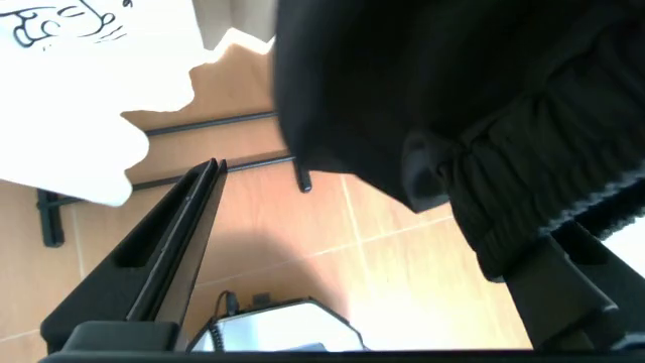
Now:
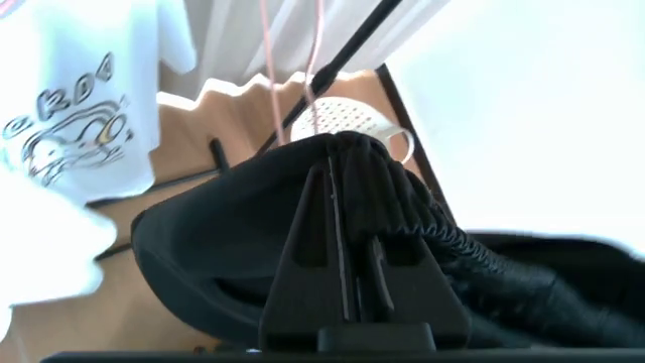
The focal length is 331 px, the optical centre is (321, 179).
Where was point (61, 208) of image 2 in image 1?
[16, 62]
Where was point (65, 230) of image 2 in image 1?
[38, 102]
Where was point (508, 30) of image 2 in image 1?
out of view
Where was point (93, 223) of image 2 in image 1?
[102, 119]
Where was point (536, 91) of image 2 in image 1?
out of view
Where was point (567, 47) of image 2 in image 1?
out of view
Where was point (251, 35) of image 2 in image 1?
out of view
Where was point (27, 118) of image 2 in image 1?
out of view
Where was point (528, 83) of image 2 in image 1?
out of view
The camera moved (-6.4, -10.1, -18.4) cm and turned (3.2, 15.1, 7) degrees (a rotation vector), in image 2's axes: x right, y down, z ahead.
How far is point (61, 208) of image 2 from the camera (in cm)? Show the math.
Same point in image 1: (16, 62)
Lens distortion: small
Without the rotation = (16, 62) rotated by (-3.2, -15.1, -7) degrees = (-212, 100)
Parallax in x = -212 - 61 = -273 px
Pixels from centre = -212 - 321 = -533 px
Depth = (focal length * move right - pixels from centre * move ahead) / parallax = (331 * (-6.4) - (-533) * (-18.4)) / (-273) = (-2118.4 - 9807.2) / (-273) = -11925.6 / (-273) = 43.7 cm
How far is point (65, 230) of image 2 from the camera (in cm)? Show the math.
Same point in image 1: (38, 102)
Lens distortion: small
Without the rotation = (38, 102) rotated by (-3.2, -15.1, -7) degrees = (-168, 151)
Parallax in x = -168 - 65 = -233 px
Pixels from centre = -168 - 321 = -489 px
Depth = (focal length * move right - pixels from centre * move ahead) / parallax = (331 * (-6.4) - (-489) * (-18.4)) / (-233) = (-2118.4 - 8997.6) / (-233) = -11116 / (-233) = 47.7 cm
